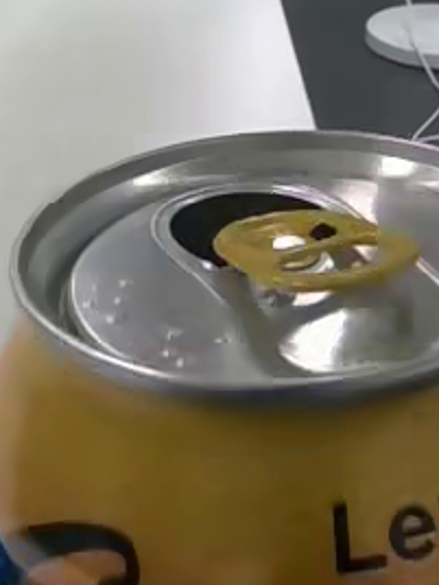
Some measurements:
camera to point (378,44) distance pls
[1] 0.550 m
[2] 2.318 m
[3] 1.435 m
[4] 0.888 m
2
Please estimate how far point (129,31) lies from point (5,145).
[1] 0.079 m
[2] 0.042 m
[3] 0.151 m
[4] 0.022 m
3
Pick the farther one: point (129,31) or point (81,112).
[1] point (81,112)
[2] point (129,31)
2
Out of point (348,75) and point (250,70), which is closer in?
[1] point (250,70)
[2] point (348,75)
1
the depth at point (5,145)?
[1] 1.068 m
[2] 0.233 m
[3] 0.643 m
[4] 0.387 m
4
